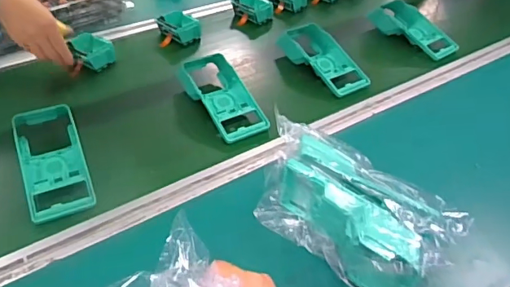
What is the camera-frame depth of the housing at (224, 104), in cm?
76.5
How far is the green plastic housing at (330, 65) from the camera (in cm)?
86.9
